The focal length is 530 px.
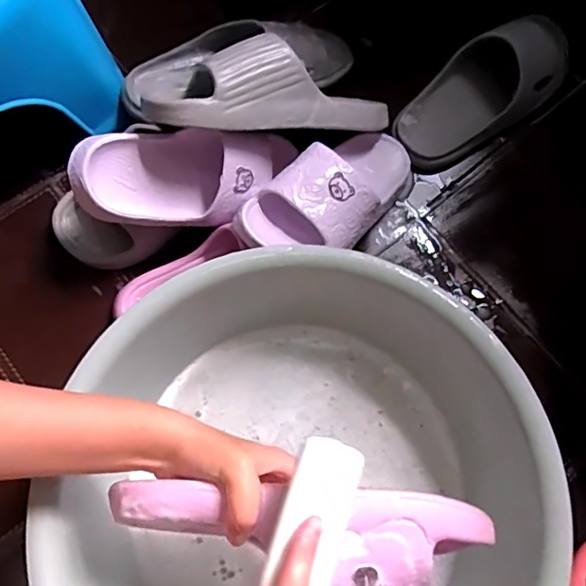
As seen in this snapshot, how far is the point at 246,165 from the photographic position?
53.2 cm

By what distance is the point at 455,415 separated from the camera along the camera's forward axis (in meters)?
0.51

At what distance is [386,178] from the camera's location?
590 millimetres

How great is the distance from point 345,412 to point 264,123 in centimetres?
29.4

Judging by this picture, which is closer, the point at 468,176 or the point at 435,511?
the point at 435,511

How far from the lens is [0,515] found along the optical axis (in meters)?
0.56

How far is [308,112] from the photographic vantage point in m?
0.53

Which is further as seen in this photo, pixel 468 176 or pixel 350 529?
pixel 468 176

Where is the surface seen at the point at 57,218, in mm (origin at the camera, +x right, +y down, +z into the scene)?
(-259, -81, 580)

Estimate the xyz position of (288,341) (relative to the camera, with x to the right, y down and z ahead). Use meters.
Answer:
(-0.004, 0.050, 0.541)

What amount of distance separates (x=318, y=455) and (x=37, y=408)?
17.5 cm

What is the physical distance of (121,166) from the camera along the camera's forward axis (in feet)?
1.64

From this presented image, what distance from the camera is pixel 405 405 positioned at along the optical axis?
525 millimetres

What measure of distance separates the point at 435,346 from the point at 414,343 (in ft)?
0.07

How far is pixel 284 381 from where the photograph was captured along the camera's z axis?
0.54m

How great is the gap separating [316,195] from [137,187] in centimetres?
17.3

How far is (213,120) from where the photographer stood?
48.0 centimetres

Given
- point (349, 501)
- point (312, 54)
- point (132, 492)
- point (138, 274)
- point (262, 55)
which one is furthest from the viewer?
point (312, 54)

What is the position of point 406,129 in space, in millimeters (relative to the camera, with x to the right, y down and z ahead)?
(139, -200, 643)

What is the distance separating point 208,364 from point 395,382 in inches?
7.43

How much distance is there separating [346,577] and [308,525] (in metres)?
0.06

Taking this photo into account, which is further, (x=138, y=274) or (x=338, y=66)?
(x=338, y=66)

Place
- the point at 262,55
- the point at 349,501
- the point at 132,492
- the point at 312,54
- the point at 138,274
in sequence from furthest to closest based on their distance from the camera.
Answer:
1. the point at 312,54
2. the point at 138,274
3. the point at 262,55
4. the point at 132,492
5. the point at 349,501
